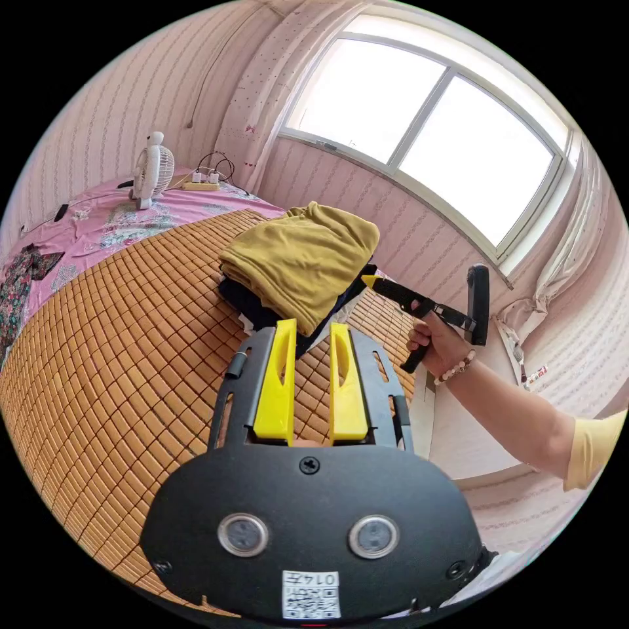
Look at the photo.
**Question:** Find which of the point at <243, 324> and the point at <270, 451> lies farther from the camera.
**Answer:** The point at <243, 324>.

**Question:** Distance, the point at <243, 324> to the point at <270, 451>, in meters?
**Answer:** Roughly 0.341 metres.

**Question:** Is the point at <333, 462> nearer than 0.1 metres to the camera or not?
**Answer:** Yes.

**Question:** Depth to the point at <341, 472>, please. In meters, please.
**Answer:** Roughly 0.043 metres.

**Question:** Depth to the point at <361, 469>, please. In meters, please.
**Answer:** Roughly 0.044 metres.

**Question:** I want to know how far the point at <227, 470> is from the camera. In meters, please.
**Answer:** Roughly 0.041 metres.

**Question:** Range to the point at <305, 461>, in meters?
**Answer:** Roughly 0.047 metres.

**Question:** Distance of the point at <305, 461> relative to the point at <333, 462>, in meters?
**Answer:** Roughly 0.009 metres.

